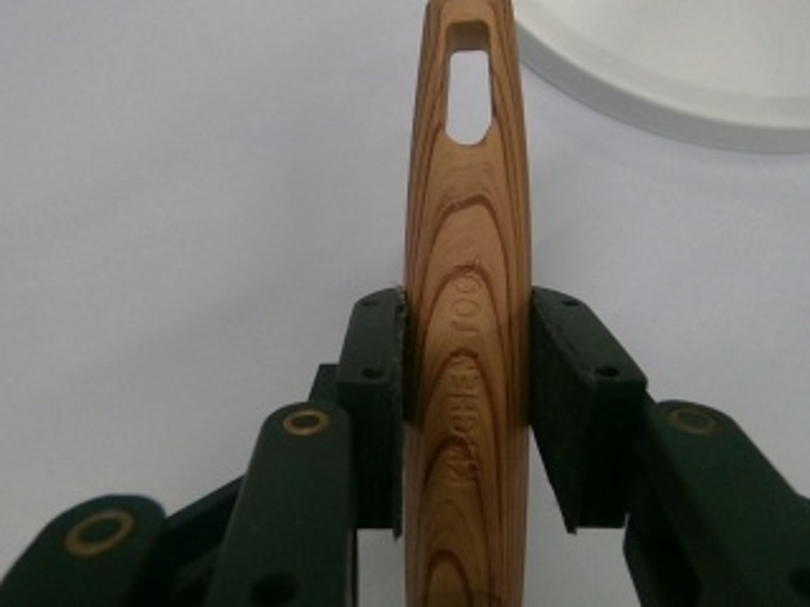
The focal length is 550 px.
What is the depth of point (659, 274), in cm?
15.8
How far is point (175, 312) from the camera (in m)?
0.155
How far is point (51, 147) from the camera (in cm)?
17.0
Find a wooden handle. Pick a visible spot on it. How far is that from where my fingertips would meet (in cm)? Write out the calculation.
Where the fingertips would meet: at (454, 340), depth ~ 11.4 cm
Wooden handle: at (469, 211), depth ~ 9.5 cm
Forward = object depth - fingertip depth = 9.5 - 11.4 = -1.9 cm
Right of the fingertips ~ 0.1 cm
Down from the fingertips ~ -2.4 cm
Straight-line distance = sqrt(forward**2 + right**2 + down**2) = sqrt((-1.9)**2 + 0.1**2 + (-2.4)**2) = 3.1 cm
